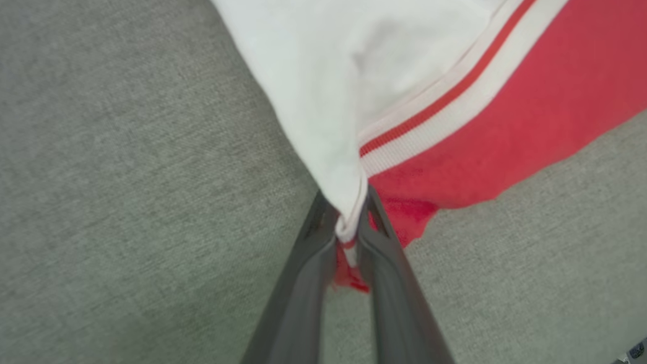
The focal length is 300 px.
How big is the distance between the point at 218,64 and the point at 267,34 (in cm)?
1.8

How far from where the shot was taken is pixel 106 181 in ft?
0.318

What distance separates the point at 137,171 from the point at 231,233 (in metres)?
0.036

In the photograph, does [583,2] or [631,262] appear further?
[631,262]

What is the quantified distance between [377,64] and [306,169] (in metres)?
0.042

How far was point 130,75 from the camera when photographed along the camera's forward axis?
0.310ft

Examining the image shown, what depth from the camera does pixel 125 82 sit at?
0.095 m

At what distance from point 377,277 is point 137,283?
80mm

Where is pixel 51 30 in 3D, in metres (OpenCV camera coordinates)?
(-0.086, -0.048, 0.092)

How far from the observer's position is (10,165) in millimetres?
94

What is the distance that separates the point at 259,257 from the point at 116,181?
0.052 meters

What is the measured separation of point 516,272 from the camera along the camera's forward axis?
0.115 m

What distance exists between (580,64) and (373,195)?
94 millimetres

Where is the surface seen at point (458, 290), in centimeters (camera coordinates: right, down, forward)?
(5.1, 4.1, 11.3)

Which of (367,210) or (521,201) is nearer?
(367,210)

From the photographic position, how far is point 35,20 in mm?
92

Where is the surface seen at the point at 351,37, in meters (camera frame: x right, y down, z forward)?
(0.009, -0.047, 0.095)

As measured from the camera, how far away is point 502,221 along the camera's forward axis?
0.364ft

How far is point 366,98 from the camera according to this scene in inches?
3.90

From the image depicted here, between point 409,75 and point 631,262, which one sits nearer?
point 409,75

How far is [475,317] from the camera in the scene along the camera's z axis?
0.381ft
